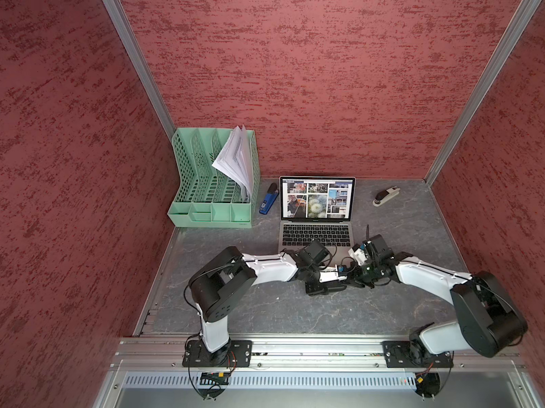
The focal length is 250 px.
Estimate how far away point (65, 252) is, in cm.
59.2
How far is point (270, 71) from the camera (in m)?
0.86
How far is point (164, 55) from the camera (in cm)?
82.8
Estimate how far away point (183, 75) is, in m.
0.88
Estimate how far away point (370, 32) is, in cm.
77.1
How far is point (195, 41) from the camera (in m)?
0.79
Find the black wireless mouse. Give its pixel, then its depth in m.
(312, 288), 0.804 m
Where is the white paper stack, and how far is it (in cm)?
(235, 158), 89.4 cm
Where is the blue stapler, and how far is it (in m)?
(272, 192), 1.131 m
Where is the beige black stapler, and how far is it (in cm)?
(381, 197), 110.6 cm
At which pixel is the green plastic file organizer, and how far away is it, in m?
(210, 202), 1.024 m
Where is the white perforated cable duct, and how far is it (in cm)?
(403, 380), 72.0 cm
